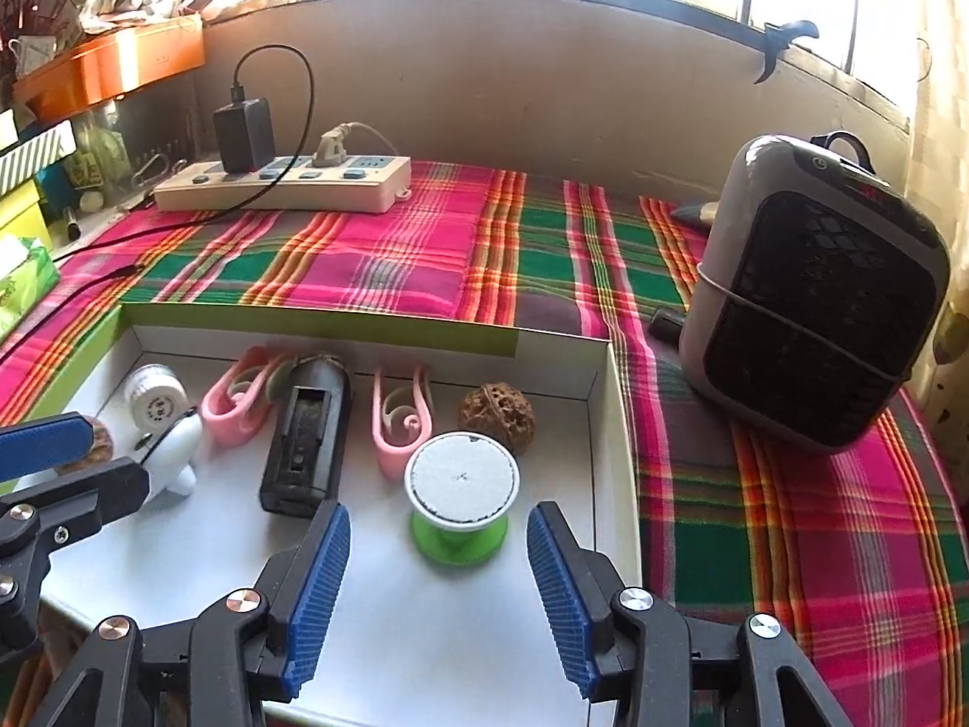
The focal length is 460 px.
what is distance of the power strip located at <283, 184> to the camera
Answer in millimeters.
331 mm
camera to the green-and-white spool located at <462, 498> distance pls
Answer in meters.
0.127 m
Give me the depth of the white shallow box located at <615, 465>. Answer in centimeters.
14.3 cm
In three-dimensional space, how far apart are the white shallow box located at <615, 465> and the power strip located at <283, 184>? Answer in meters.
0.330 m
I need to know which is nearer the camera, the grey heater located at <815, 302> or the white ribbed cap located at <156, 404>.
the grey heater
